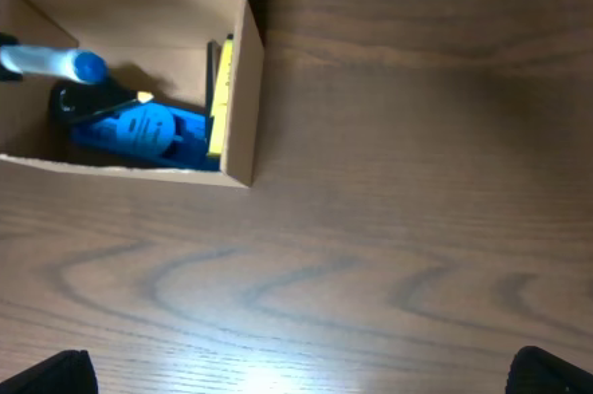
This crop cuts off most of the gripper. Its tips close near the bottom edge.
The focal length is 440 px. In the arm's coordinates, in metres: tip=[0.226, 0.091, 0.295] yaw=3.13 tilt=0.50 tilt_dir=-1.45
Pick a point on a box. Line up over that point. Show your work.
Box: pixel (148, 23)
Going straight down, the gripper lands at: (323, 283)
Error right in the picture ≈ -0.151 m
Error up in the picture ≈ 0.224 m
Picture right, in the arm's axes = (cos(yaw), sin(yaw)) = (cos(3.13), sin(3.13)) = (-1.000, 0.012)
Picture up, in the arm's axes = (-sin(yaw), cos(yaw)) = (-0.012, -1.000)
Move = error right · picture right + error up · picture up = -0.151 · (-1.000, 0.012) + 0.224 · (-0.012, -1.000) = (0.148, -0.226) m
Goal = tip + move = (0.226, 0.091) + (0.148, -0.226) = (0.374, -0.135) m
Length of the move = √(0.148² + (-0.226)²) = 0.270 m
Already lined up (within 0.02 m)? 0.270 ≥ 0.02, so no
